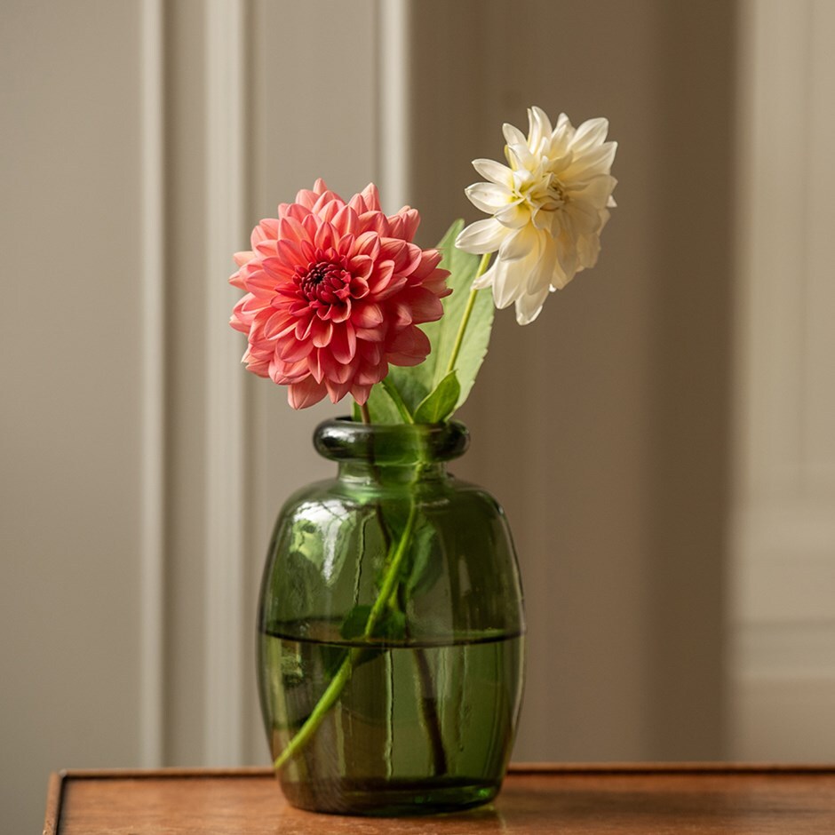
For a two-finger grasp, how wide is the green glass vase at (391, 628), in centimeters? Round it. Return JSON.
=> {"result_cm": 13}
What size is the white dahlia flower at (541, 209) along its longest edge, in centimeters? Round it. Return JSON.
=> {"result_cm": 10}
How much distance lies between the flower bouquet at (395, 507) and the pink dahlia flower at (336, 295), point to point, in centimeters? Round it. Return JSON.
=> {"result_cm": 12}
Is the pink dahlia flower at (336, 295)'s width bigger than 20 cm? Return JSON.
=> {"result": false}
Guess how far the pink dahlia flower at (336, 295) is from the lens. Give it in centimeters. Round it. Return JSON.
=> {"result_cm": 88}
size check: the flower bouquet at (395, 507) or the green glass vase at (391, 628), which wins? Return JSON.
=> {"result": "flower bouquet"}
